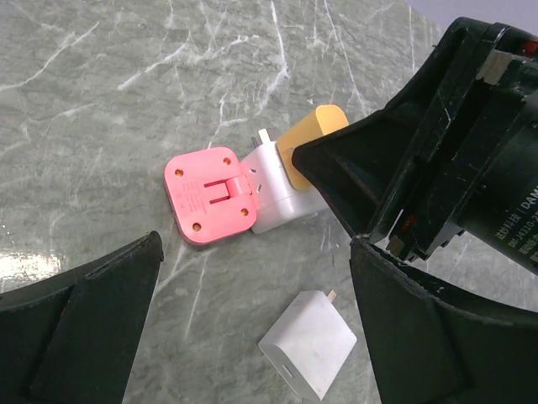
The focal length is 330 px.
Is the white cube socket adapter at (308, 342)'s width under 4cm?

no

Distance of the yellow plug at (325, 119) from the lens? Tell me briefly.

Around 19.8cm.

